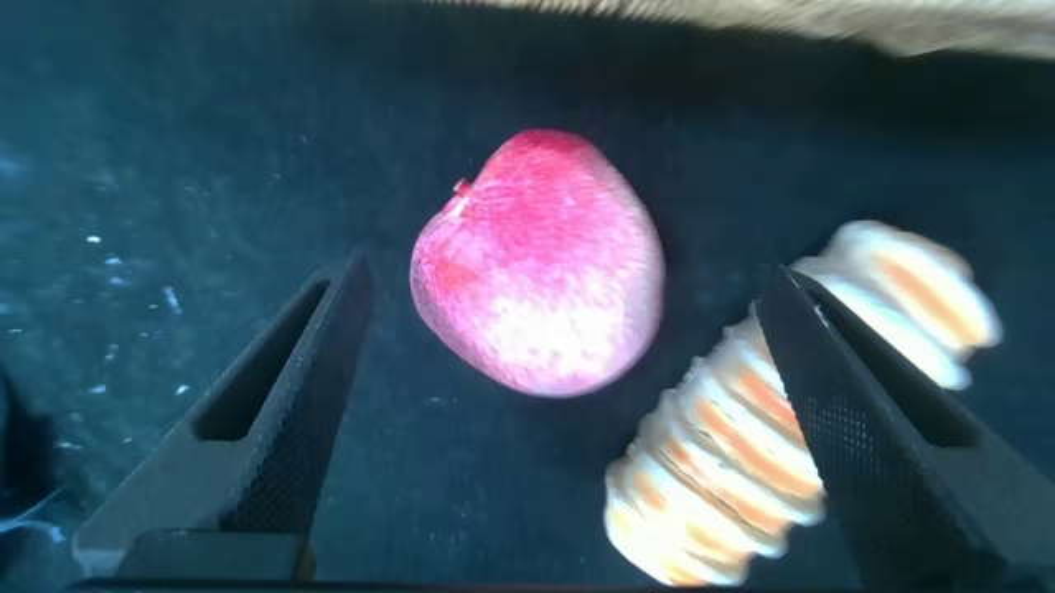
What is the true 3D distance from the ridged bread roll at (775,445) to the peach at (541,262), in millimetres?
That's roughly 97 millimetres.
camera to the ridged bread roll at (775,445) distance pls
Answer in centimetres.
The ridged bread roll at (775,445) sits about 16.0 centimetres away.
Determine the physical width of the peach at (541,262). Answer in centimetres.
Roughly 6.5 centimetres.
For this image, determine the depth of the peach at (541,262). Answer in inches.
4.8 inches, roughly.
